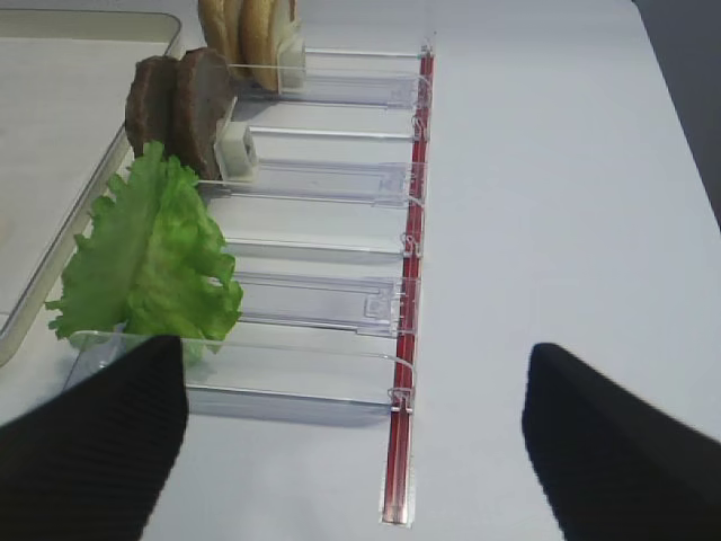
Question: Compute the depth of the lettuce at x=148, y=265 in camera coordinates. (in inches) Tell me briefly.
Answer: Maybe 11.5 in.

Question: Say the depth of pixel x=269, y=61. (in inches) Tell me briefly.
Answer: About 16.4 in.

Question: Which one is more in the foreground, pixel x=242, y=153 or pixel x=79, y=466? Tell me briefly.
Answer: Pixel x=79, y=466, I think.

